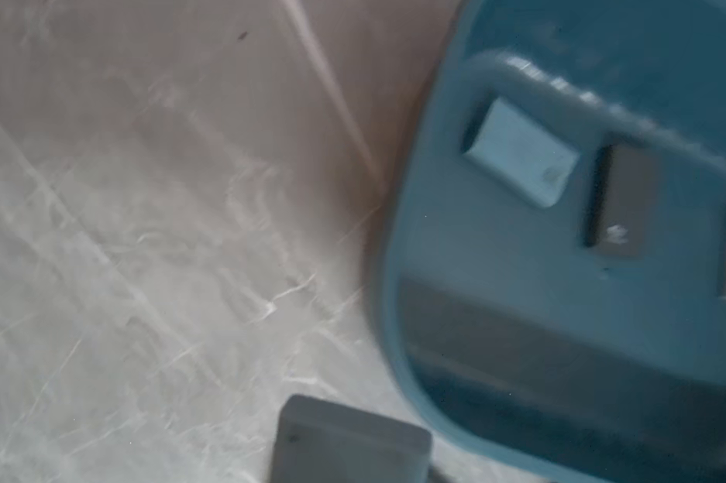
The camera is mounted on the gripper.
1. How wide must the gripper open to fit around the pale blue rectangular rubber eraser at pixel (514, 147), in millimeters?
approximately 28 millimeters
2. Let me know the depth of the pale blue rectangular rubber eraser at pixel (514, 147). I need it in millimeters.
approximately 220 millimeters
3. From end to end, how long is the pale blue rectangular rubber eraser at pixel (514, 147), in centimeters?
approximately 4.5 centimeters
